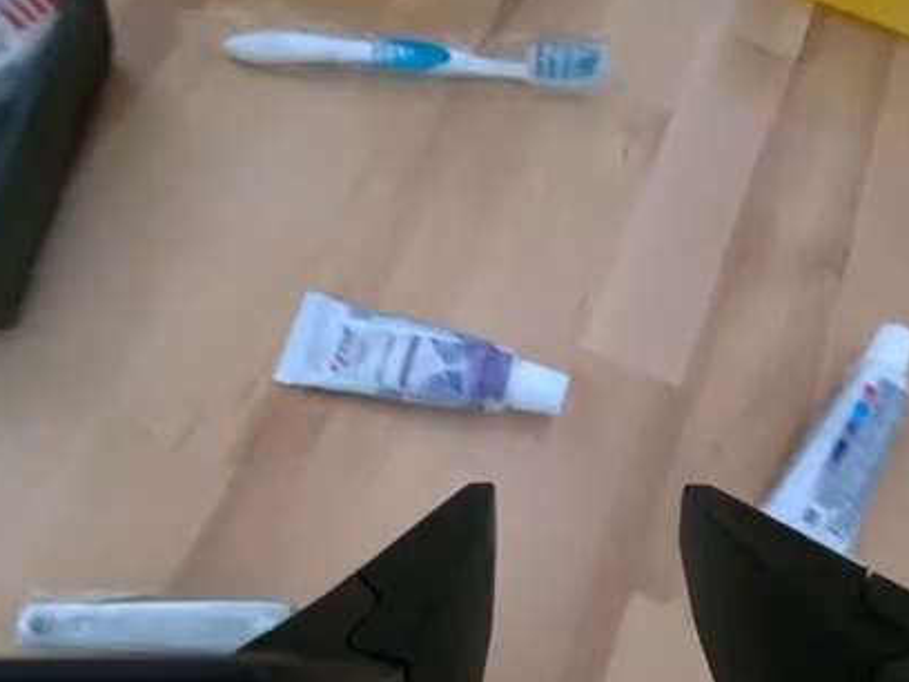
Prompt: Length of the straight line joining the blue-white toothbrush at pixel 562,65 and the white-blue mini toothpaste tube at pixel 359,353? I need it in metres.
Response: about 0.155 m

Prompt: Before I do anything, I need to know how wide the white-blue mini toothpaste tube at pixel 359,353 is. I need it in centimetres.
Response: about 2.7 cm

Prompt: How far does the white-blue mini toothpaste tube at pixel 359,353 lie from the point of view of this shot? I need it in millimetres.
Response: about 249 mm

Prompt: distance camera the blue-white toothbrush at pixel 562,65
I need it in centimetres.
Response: about 30.5 cm

